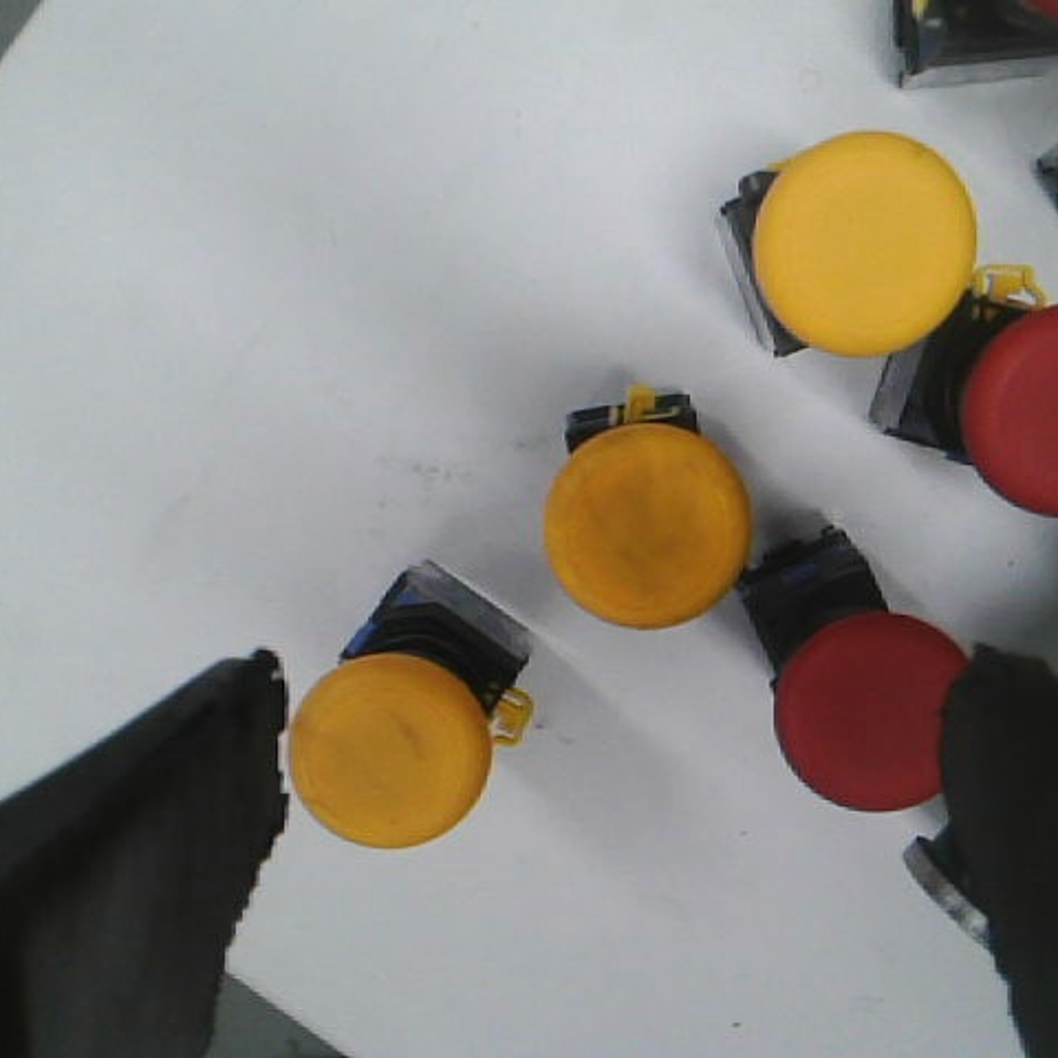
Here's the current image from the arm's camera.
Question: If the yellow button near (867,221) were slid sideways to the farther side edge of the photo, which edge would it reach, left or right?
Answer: left

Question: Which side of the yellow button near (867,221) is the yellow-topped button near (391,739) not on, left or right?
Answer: right

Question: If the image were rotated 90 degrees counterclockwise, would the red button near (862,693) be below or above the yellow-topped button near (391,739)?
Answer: above

